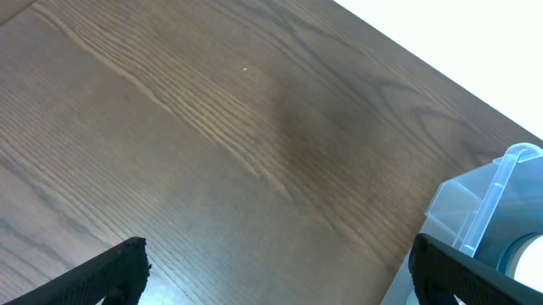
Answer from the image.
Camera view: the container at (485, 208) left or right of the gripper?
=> Right.
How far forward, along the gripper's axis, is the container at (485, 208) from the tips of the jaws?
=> 16.5cm.
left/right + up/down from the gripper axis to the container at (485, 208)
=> Right: 22.7cm / down: 10.9cm.
